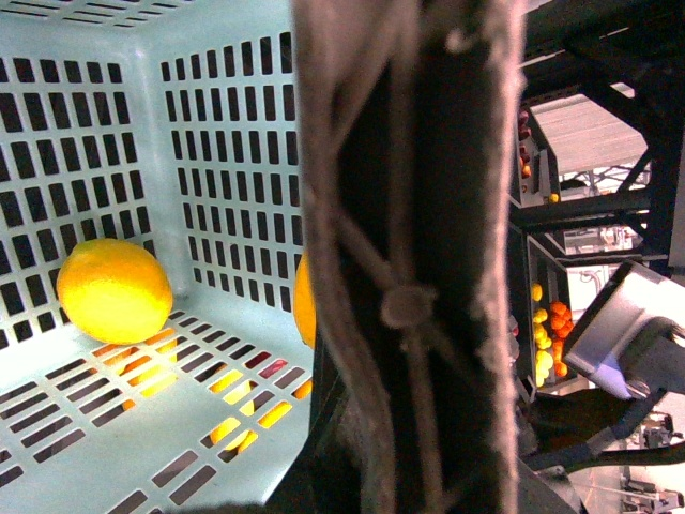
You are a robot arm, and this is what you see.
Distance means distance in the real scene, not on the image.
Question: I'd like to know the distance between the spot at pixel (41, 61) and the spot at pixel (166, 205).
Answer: 0.119 m

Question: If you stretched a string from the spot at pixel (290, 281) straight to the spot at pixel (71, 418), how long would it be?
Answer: 0.158 m

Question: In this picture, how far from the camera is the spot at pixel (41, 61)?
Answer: 0.257 m

